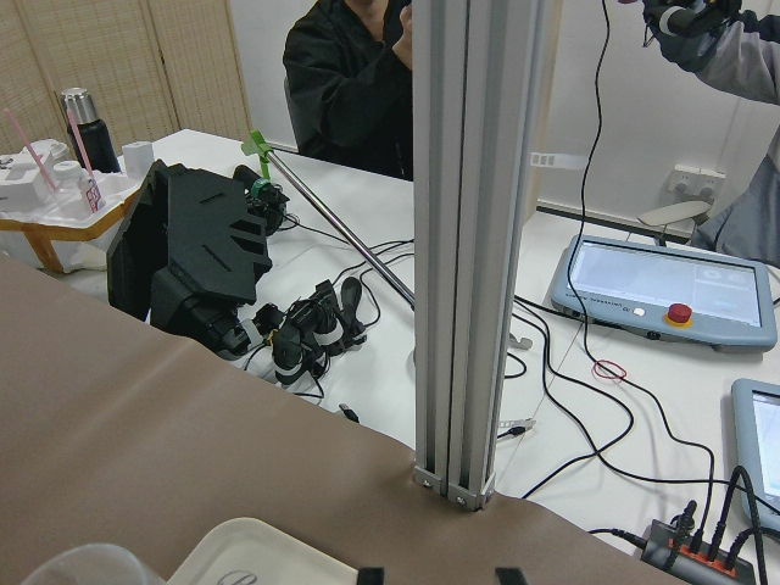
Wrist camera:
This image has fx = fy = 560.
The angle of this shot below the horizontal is 38 deg.
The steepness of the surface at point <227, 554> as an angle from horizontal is 4 deg.
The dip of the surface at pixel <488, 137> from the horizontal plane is 88 deg.
